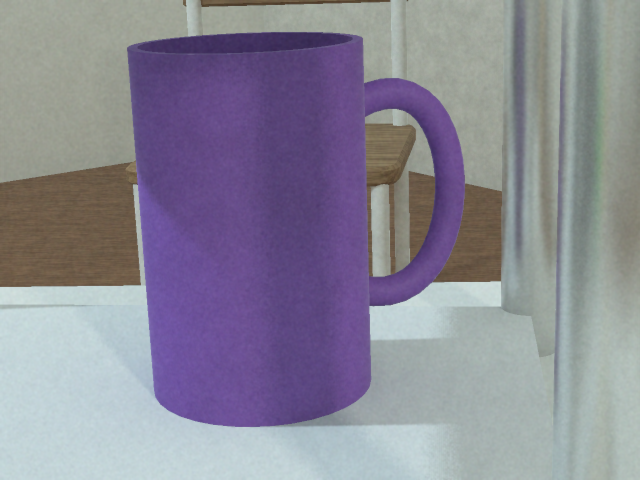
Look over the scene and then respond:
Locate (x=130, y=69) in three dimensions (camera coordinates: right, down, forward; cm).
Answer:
(-5.6, -5.1, 33.2)

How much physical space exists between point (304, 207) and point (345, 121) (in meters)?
0.028

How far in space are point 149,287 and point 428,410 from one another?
94 millimetres

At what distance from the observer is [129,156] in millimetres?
4242

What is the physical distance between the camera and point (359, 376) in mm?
353

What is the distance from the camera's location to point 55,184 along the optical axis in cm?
390.0

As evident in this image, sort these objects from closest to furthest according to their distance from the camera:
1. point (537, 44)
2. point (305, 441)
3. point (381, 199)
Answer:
point (305, 441) < point (537, 44) < point (381, 199)

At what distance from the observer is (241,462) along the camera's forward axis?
1.030 feet

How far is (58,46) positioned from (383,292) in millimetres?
3811

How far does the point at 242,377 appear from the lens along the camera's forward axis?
33.3cm

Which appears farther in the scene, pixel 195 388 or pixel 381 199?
pixel 381 199

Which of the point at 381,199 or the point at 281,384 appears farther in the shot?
the point at 381,199

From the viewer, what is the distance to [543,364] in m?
0.422

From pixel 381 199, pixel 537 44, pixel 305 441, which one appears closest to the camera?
pixel 305 441

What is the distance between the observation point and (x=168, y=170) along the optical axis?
324 millimetres

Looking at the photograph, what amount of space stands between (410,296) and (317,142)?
7.9 cm

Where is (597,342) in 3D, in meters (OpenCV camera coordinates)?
(0.046, 0.017, 0.187)

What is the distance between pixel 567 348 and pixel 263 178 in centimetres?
14.3

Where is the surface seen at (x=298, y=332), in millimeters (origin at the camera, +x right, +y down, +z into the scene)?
(-6, 27, 331)

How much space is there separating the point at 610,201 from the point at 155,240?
0.602ft

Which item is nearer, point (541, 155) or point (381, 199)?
point (541, 155)

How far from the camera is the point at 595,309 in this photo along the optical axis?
7.30 inches

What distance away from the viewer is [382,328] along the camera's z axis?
0.417 meters
